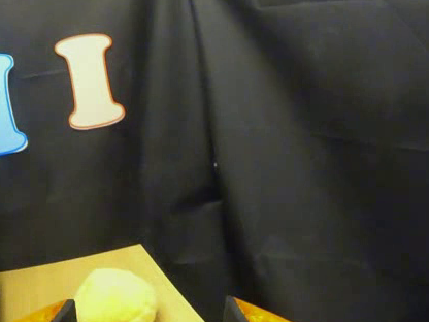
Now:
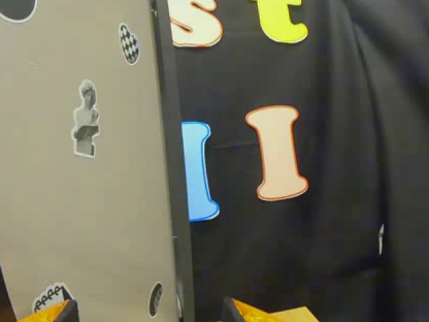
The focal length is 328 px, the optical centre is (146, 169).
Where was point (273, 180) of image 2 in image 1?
[85, 108]
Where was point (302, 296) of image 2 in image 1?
[136, 233]
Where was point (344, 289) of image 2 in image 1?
[186, 225]
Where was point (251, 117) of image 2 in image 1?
[59, 46]
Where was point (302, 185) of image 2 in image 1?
[118, 112]
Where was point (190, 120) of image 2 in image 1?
out of view
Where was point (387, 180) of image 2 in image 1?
[212, 103]
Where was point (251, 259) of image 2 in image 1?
[71, 192]
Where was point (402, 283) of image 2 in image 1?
[245, 211]
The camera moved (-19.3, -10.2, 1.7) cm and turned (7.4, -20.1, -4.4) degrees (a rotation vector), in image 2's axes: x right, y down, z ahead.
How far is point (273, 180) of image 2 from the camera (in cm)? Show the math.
Match in image 1: (85, 108)
Lens distortion: too large to triangulate
Depth ≈ 83.9 cm
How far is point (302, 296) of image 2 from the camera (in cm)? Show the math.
Match in image 1: (136, 233)
Lens distortion: too large to triangulate
Depth ≈ 87.3 cm
